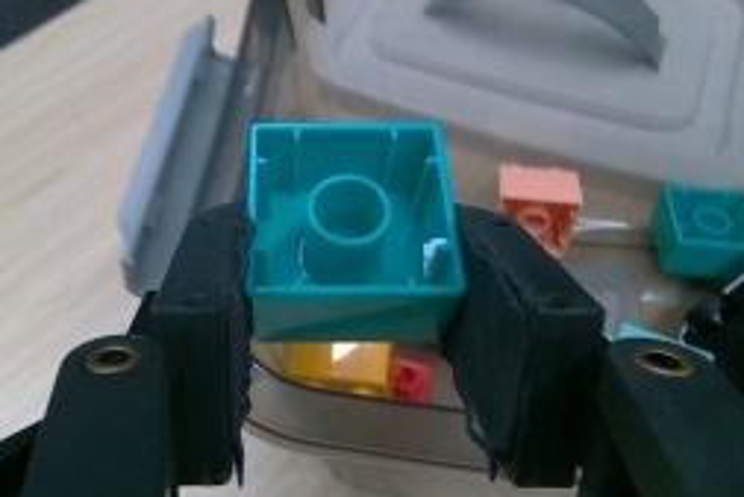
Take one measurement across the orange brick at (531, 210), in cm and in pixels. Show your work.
Real size ≈ 3.0 cm
Opposite edges: (501, 208), (578, 214)
Size in the image = sqrt((578 - 501)^2 + (214 - 208)^2) = 77 px
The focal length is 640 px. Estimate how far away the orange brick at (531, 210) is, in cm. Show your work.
Depth = focal length * real size / size in the image = 640 * 3.0 / 77 = 24.9 cm
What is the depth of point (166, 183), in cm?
16.6
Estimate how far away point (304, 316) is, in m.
0.101
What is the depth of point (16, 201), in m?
0.325
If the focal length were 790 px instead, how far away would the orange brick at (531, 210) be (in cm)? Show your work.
Depth = focal length * real size / size in the image = 790 * 3.0 / 77 = 30.8 cm
